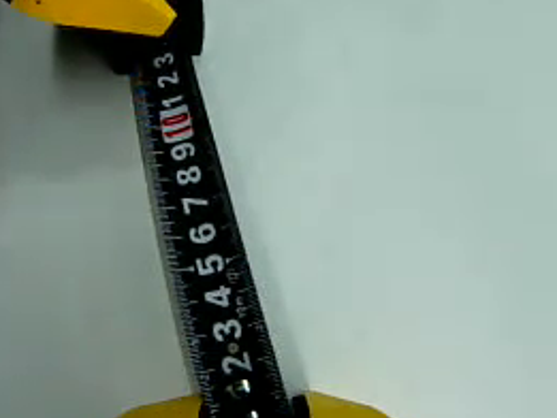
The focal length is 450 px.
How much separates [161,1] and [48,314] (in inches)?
4.32

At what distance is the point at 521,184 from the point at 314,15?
0.340 feet

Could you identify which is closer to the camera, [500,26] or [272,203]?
[272,203]

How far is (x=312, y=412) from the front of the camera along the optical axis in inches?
3.79

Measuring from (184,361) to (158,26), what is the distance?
104mm

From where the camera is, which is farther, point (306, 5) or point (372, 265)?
point (306, 5)

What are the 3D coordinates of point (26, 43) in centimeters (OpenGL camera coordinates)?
(-11.4, 7.3, -17.1)

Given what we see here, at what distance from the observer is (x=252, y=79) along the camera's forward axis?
0.16 meters

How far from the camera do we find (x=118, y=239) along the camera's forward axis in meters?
0.14

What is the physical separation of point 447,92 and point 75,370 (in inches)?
6.46

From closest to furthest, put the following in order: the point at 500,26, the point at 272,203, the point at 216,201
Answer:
1. the point at 216,201
2. the point at 272,203
3. the point at 500,26

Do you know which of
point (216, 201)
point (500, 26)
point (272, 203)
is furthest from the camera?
point (500, 26)

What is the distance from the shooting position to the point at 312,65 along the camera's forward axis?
0.534 feet

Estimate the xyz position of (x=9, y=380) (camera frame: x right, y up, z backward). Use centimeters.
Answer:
(-9.2, -6.2, -13.0)

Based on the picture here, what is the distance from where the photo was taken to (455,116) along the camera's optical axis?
15.5 centimetres

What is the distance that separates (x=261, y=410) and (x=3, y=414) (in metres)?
0.10

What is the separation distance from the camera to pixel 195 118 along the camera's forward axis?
13.6cm

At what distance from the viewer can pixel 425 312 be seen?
13.6 centimetres

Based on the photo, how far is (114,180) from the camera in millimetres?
151

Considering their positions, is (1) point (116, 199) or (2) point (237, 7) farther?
(2) point (237, 7)

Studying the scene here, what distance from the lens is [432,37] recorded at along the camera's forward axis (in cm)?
16.6

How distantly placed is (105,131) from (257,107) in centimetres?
5.7

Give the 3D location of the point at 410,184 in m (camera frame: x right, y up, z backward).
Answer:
(0.045, 0.008, -0.148)
